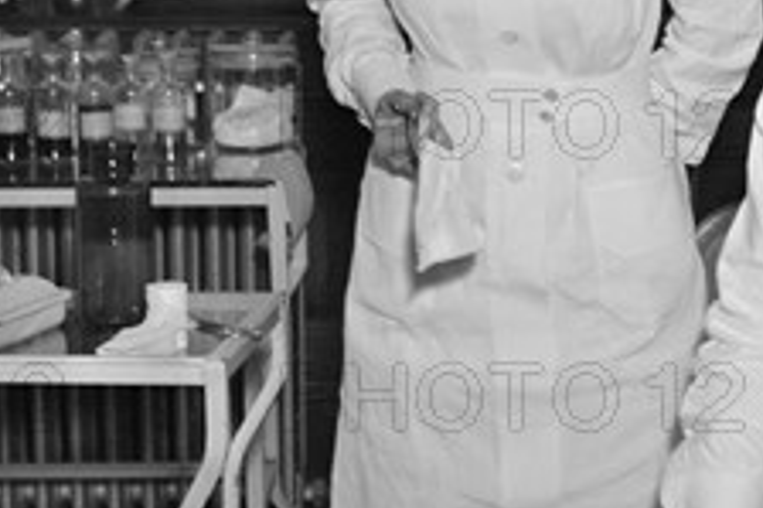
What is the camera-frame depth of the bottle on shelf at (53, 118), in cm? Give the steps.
Edge pixels: (54, 42), (53, 177)
Actual size parallel to the image plane: about 21.3 cm
Size in pixels = sqrt((54 - 53)^2 + (177 - 42)^2) = 135 px
Focal length: about 2790 px
Depth = focal length * actual size / size in pixels = 2790 * 21.3 / 135 = 440.2 cm
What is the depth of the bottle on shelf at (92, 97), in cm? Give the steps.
Edge pixels: (98, 32), (93, 178)
Actual size parallel to the image plane: about 23.2 cm
Size in pixels = sqrt((98 - 93)^2 + (178 - 32)^2) = 146 px
Depth = focal length * actual size / size in pixels = 2790 * 23.2 / 146 = 443.3 cm
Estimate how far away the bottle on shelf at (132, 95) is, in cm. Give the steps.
Edge pixels: (142, 32), (136, 176)
Actual size parallel to the image plane: about 22.7 cm
Size in pixels = sqrt((142 - 136)^2 + (176 - 32)^2) = 144 px
Depth = focal length * actual size / size in pixels = 2790 * 22.7 / 144 = 439.8 cm
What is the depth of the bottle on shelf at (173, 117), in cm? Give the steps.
Edge pixels: (174, 36), (177, 182)
Actual size parallel to the image plane: about 22.8 cm
Size in pixels = sqrt((177 - 174)^2 + (182 - 36)^2) = 146 px
Depth = focal length * actual size / size in pixels = 2790 * 22.8 / 146 = 435.7 cm
